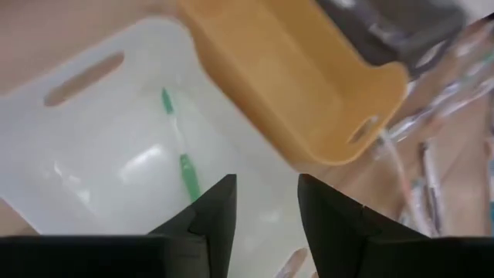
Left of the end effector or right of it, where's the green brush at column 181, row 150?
left
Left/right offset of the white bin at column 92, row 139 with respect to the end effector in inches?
left by 5 in
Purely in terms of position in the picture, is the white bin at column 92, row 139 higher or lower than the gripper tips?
higher
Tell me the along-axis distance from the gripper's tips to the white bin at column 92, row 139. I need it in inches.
~4 in
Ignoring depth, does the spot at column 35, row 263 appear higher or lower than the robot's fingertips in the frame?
lower
